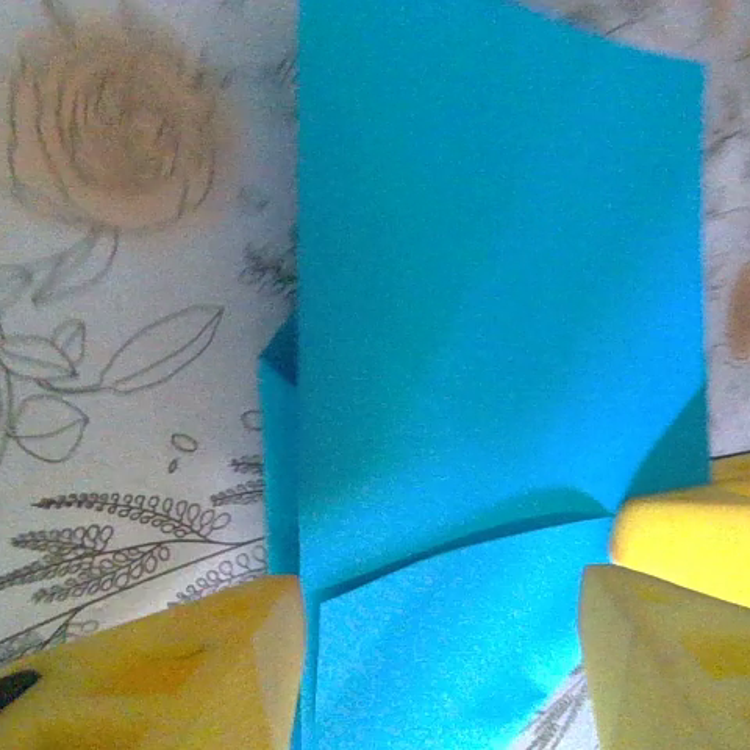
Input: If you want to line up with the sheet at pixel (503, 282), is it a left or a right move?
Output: Right
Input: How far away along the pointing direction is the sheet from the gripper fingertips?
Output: 5cm
